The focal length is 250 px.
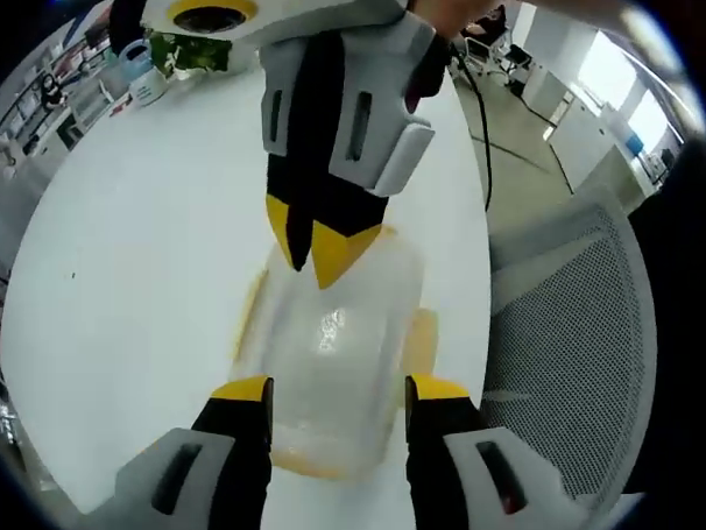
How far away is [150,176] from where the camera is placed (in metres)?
0.281

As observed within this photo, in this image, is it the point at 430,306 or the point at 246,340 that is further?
the point at 430,306

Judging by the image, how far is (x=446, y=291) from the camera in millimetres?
241

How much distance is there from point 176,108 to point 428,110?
1.789ft

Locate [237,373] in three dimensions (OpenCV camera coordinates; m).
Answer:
(-0.106, 0.099, 0.193)

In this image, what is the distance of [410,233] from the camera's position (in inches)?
10.42

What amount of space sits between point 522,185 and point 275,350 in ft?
6.423

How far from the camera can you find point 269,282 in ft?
0.755

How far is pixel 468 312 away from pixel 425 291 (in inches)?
2.08

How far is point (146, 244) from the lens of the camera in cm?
23.5

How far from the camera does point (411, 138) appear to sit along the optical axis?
6.9 cm

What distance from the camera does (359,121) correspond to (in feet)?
0.245

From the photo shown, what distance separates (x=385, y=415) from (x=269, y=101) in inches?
9.53

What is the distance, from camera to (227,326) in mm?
209

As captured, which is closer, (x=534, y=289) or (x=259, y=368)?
(x=259, y=368)

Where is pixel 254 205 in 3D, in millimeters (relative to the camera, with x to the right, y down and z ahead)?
(-114, -69, 265)

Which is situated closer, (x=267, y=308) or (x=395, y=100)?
(x=395, y=100)
